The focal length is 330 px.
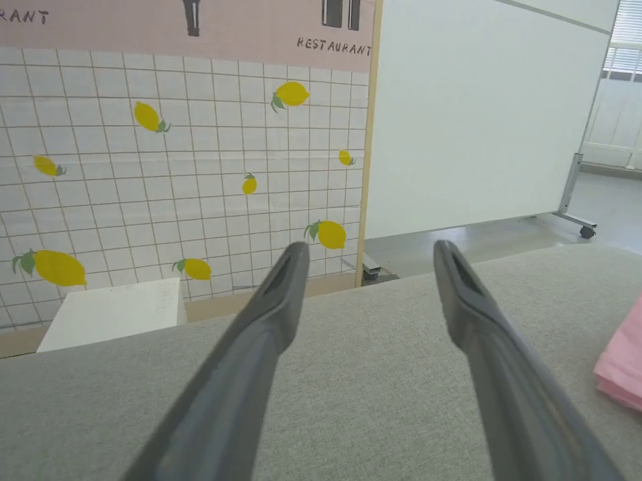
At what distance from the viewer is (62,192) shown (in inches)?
25.68

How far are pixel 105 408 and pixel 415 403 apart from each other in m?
0.219

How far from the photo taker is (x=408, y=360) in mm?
275

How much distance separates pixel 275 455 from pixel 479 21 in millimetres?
1221

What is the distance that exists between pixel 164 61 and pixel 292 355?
1.979ft

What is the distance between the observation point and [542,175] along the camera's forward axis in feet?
4.325

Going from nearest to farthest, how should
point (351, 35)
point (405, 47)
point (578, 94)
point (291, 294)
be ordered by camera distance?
point (291, 294) → point (351, 35) → point (405, 47) → point (578, 94)

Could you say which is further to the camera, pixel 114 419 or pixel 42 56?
pixel 42 56

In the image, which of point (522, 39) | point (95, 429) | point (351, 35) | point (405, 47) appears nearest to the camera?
point (95, 429)

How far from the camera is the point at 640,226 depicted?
1.494m

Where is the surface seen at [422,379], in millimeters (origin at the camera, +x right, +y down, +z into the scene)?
(80, 110, 255)

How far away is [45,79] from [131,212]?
0.878 feet

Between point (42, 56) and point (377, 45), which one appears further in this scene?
point (377, 45)

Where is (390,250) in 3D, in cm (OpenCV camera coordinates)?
(26.2, 3.5, 122.5)

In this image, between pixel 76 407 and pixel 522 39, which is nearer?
pixel 76 407

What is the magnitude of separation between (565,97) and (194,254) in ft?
4.826

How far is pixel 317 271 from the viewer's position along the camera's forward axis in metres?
0.922

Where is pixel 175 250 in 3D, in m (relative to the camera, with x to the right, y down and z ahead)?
(-0.327, 0.022, 0.773)

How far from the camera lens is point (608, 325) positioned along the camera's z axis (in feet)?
1.015

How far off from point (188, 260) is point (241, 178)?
22.9 cm

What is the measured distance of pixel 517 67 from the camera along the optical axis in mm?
1055

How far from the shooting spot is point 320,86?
72.0cm

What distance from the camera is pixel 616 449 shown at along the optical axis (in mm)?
195
